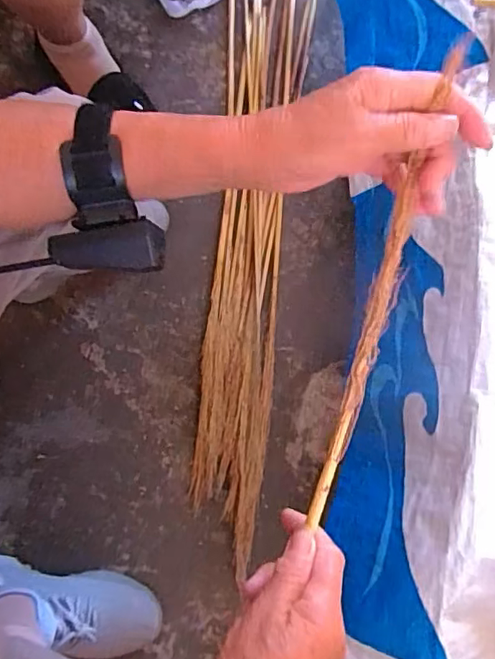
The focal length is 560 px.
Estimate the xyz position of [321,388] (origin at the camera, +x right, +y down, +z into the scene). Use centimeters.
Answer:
(9.8, 7.7, 79.2)

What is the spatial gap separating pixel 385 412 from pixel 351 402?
0.879 ft

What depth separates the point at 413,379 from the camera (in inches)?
23.48

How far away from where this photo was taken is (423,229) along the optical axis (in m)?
0.593

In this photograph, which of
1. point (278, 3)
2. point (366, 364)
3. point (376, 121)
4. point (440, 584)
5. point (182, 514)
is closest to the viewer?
point (376, 121)

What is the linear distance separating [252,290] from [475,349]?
0.333 metres

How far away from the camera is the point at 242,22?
2.882ft

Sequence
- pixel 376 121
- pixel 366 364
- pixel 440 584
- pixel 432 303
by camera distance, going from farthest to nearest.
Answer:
pixel 432 303
pixel 440 584
pixel 366 364
pixel 376 121

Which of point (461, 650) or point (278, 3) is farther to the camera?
point (278, 3)

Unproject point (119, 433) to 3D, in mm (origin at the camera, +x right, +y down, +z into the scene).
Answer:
(-169, 132, 735)

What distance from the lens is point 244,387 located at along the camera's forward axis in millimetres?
744

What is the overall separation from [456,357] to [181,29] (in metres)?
0.653

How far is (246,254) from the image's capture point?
2.596ft

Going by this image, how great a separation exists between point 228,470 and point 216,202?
0.363 meters

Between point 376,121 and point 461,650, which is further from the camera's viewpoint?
point 461,650

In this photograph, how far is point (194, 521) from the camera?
0.730 m

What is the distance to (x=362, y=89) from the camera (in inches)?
11.85

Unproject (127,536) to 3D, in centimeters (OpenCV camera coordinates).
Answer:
(-15.2, 25.5, 71.6)

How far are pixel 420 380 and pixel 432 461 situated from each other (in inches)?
3.23

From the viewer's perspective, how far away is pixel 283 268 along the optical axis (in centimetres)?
80.7

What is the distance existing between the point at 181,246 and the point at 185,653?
0.513m

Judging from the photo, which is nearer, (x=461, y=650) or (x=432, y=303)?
(x=461, y=650)

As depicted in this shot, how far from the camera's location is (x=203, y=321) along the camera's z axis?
2.521 ft
